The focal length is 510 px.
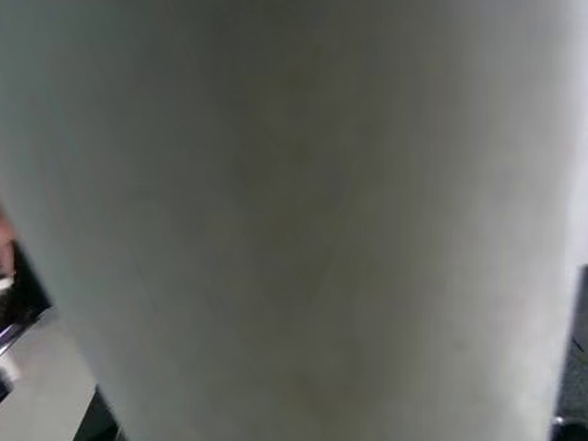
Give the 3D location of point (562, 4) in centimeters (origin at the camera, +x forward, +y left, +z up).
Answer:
(4.2, -2.3, 1.8)

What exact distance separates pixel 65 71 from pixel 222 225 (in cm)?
2.0

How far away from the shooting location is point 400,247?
48 mm

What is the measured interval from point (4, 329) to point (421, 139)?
0.145m

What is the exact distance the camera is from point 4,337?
145 millimetres

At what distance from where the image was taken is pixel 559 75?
0.149 ft

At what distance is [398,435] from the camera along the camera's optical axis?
0.192 ft

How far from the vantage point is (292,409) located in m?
0.057

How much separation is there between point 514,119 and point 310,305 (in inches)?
1.02

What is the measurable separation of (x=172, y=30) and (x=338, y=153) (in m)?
0.018

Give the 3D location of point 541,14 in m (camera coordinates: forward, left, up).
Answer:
(0.042, -0.021, 0.017)

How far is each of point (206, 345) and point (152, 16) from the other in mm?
33

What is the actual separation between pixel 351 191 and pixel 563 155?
0.85 inches

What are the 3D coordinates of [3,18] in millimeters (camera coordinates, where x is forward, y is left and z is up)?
(43, 26, 18)

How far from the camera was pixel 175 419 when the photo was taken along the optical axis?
0.061 meters

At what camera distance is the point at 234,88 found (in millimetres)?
43

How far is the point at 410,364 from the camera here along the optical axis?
0.178ft

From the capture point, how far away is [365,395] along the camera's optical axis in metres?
0.056
